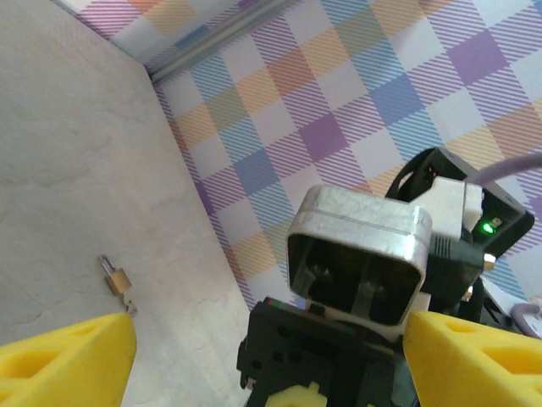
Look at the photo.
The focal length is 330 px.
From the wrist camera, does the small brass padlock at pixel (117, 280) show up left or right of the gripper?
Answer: Left.
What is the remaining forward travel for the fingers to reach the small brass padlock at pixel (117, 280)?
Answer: Around 230 millimetres to go.
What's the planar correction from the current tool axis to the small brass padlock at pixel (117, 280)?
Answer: It's 168 millimetres to the left and 167 millimetres down in the gripper's frame.
